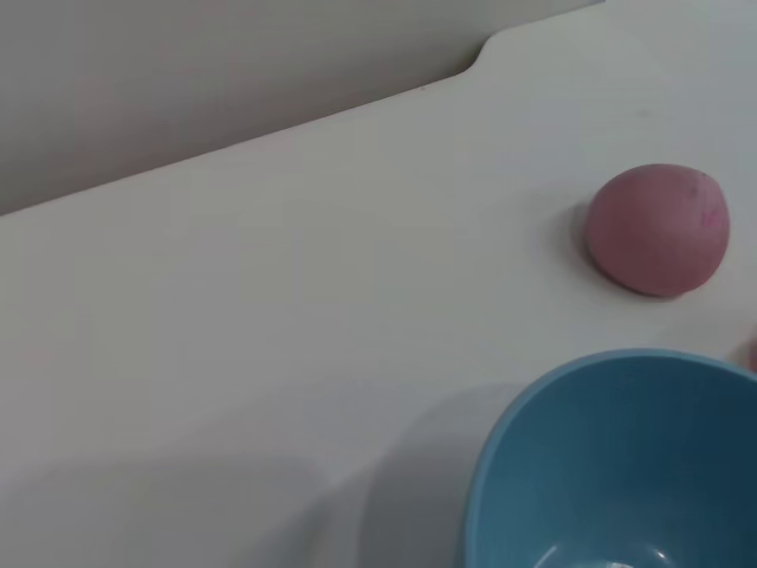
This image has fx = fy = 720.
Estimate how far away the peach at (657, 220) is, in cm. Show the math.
Physical size ≈ 6.2 cm
Opposite edges: (643, 295), (669, 165)
Size in pixels = √((669 - 643)² + (295 - 165)²) = 133 px
Distance from the camera = focal length × physical size / size in pixels = 720 × 6.2 / 133 = 33.6 cm
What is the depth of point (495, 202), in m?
0.37
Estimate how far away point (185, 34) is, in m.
0.32
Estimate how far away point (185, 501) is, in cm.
24.5
